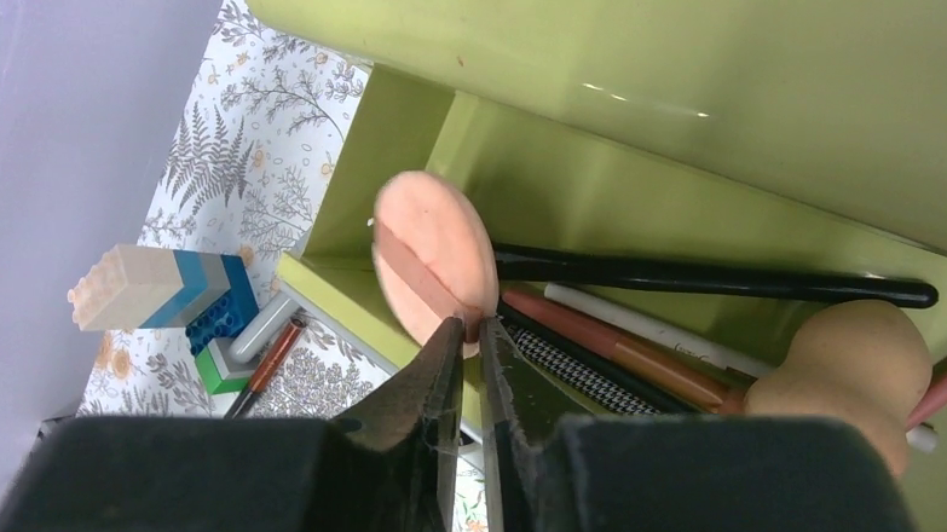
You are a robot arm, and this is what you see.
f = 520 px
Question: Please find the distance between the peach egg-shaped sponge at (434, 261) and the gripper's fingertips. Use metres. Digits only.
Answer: 0.022

